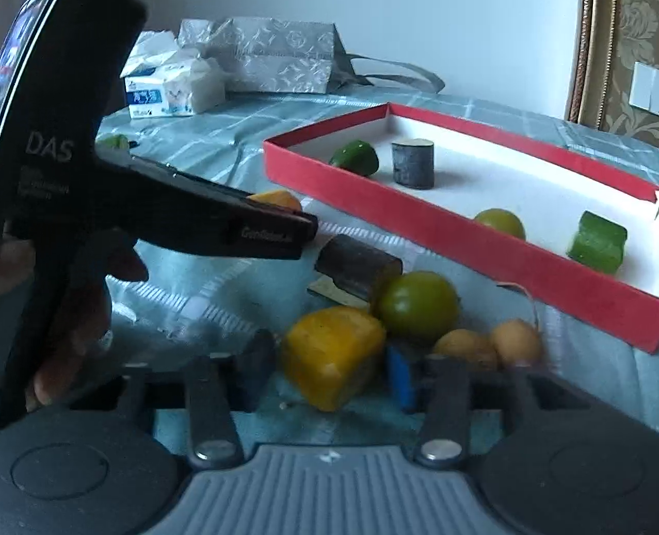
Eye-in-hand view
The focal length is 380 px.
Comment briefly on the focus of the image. Somewhat soft and blurry
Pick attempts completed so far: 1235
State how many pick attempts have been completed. 1235 pick attempts
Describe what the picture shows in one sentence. A black gripper is over a table with a pale blue-green cloth, where cut pieces and small round fruits lie near a shallow red-and-white box, while a hand holds a black device at the left.
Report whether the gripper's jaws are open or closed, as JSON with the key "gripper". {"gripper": "open"}
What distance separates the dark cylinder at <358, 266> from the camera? ~17.3 cm.
